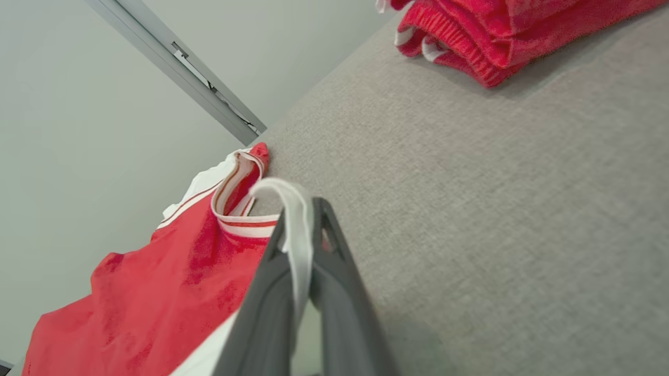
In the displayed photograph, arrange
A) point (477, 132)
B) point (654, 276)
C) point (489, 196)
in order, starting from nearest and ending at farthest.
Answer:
point (654, 276)
point (489, 196)
point (477, 132)

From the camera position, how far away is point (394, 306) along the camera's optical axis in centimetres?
15.4

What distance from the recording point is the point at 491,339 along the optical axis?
126mm

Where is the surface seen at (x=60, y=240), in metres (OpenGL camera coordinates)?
(-0.636, -0.123, -0.746)

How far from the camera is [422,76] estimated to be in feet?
0.84

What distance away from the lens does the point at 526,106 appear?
0.594 feet

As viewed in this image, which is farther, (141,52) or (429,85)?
(141,52)

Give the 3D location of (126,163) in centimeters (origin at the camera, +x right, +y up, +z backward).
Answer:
(-44.1, 5.2, -69.9)

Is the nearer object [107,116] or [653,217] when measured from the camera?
[653,217]

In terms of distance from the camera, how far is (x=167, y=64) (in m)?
0.63

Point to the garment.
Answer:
(157, 312)

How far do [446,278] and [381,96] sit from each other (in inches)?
6.57

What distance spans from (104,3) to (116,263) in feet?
1.59

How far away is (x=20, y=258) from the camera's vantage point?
74.5cm

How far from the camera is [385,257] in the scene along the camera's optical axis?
17.3 centimetres

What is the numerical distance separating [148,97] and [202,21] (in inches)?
7.21

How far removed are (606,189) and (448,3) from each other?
124 mm

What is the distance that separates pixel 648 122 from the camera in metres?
0.14
